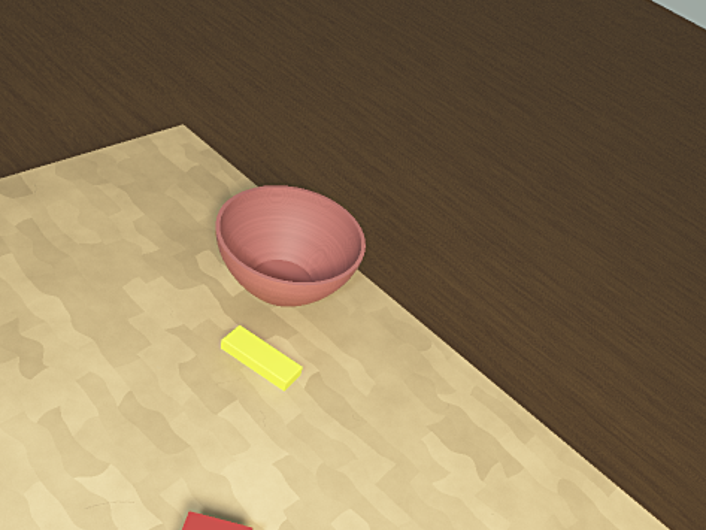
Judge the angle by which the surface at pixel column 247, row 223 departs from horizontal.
62 deg
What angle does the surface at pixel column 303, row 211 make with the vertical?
21 deg
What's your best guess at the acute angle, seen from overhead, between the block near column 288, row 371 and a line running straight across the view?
33 deg
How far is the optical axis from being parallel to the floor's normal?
49 deg
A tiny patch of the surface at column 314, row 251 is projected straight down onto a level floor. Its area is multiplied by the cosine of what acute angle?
52 deg
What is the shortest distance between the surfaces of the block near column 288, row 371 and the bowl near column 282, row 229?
34 millimeters
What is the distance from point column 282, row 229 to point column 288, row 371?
190 millimeters
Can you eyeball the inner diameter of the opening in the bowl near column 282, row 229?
147 millimeters
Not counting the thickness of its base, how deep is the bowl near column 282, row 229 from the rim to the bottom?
72 millimeters
